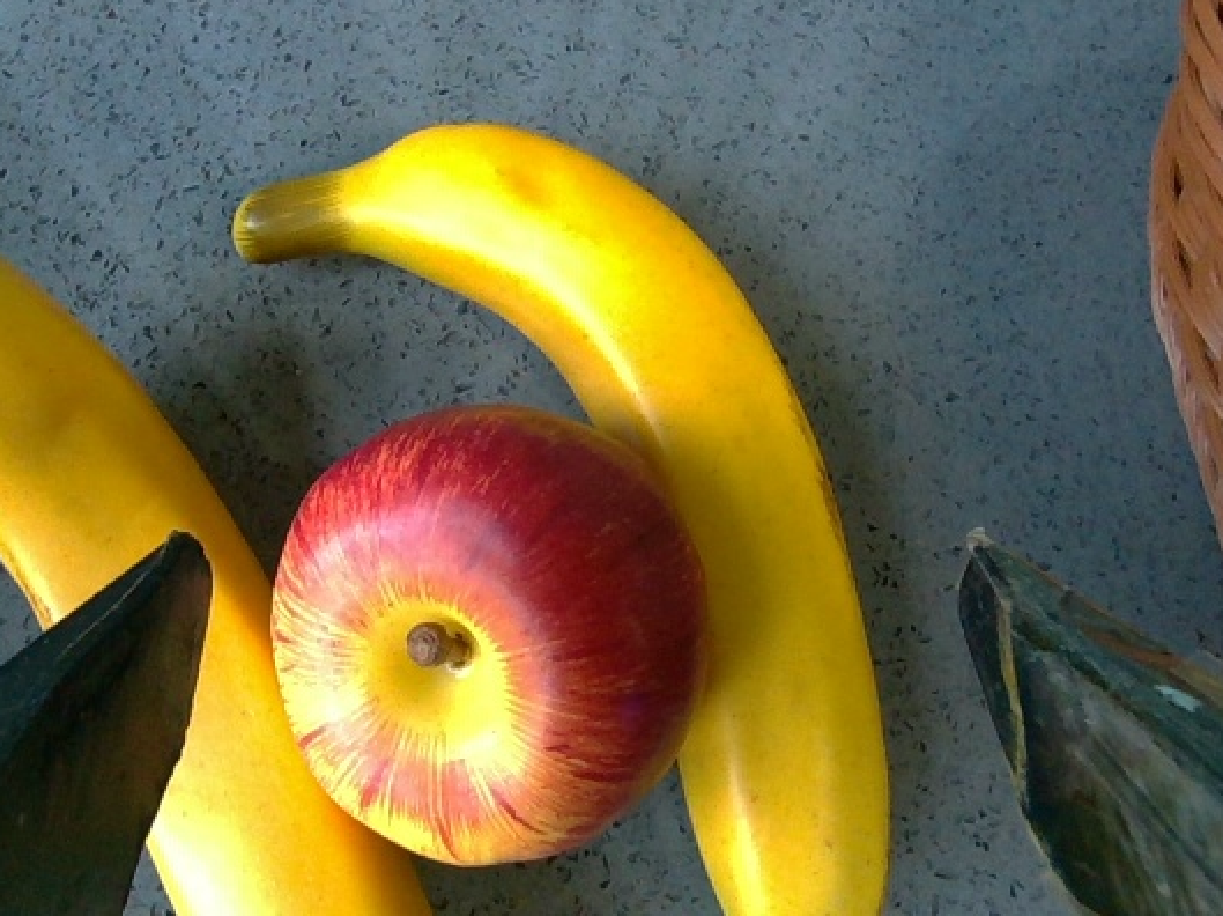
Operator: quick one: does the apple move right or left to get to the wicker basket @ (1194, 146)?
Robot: right
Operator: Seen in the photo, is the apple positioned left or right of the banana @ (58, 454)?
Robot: right
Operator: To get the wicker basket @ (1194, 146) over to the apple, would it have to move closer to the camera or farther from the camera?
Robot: closer
